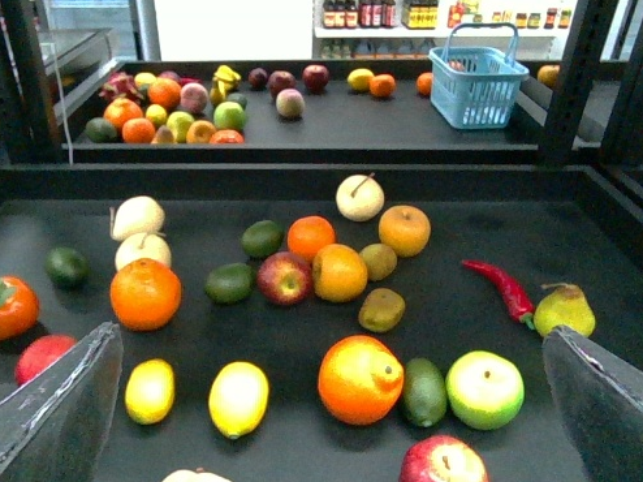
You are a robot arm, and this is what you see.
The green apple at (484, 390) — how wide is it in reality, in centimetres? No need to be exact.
Width-wise, the green apple at (484, 390) comes in at 8 centimetres.

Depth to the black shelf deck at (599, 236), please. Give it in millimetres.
The z-distance from the camera to the black shelf deck at (599, 236) is 923 millimetres.

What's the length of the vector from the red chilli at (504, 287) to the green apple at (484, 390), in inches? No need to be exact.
The 3D distance between the red chilli at (504, 287) and the green apple at (484, 390) comes to 10 inches.

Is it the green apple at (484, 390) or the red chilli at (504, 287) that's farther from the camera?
Looking at the green apple at (484, 390) and the red chilli at (504, 287), the one further back is the red chilli.

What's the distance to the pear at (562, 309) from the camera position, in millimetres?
The distance from the camera to the pear at (562, 309) is 682 millimetres.

